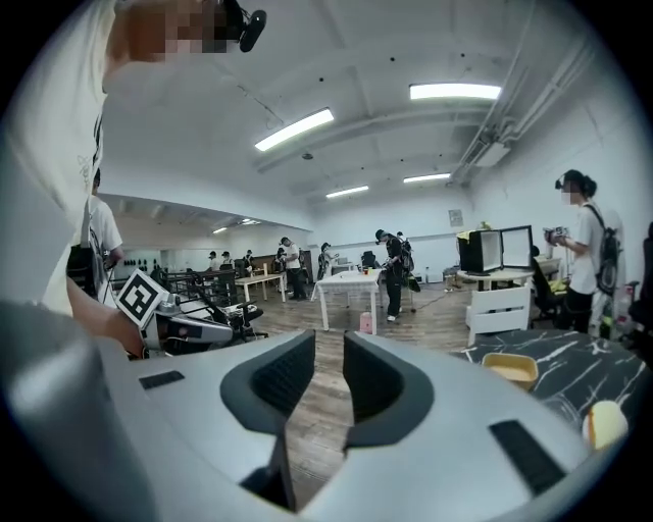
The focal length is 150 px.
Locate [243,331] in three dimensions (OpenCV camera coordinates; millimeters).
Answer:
(-1112, 958, 1743)

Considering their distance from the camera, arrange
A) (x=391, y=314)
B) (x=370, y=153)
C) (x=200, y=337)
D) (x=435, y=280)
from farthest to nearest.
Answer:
(x=435, y=280) → (x=370, y=153) → (x=391, y=314) → (x=200, y=337)

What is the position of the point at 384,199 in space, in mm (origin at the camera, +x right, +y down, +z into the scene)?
(1843, -1969, 4690)

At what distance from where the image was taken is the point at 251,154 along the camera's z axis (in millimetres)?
2716

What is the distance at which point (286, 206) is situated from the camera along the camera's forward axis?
13.715 feet

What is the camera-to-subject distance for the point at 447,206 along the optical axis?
3942 millimetres

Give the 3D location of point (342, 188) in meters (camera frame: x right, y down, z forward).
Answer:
(0.446, -2.246, 4.572)

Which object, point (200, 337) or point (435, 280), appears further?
point (435, 280)

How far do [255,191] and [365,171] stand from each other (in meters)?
2.902

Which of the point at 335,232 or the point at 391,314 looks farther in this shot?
the point at 335,232

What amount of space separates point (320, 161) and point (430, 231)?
3804 mm

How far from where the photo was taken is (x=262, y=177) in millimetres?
3378

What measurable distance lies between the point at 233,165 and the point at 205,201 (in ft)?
3.483

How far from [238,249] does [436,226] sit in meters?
6.628

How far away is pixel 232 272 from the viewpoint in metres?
2.838

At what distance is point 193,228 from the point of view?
420.6 cm

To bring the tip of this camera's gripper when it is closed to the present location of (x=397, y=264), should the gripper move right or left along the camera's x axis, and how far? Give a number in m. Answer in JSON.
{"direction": "right", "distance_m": 1.101}

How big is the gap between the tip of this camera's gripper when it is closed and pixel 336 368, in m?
1.578

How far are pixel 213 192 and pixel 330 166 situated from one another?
107.44 inches

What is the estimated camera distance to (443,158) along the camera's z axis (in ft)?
9.591

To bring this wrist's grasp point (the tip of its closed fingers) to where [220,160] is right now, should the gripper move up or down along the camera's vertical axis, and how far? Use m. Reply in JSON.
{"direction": "up", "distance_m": 2.003}

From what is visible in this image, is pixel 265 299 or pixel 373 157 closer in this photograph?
pixel 373 157

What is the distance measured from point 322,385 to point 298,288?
113.24 inches

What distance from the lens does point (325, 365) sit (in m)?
1.367

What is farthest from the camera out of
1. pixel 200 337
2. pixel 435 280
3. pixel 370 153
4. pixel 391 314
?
pixel 435 280

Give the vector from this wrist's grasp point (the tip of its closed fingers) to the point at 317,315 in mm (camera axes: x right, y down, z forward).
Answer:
(-189, 1016, 2666)

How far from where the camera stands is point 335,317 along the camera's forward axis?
2626 millimetres
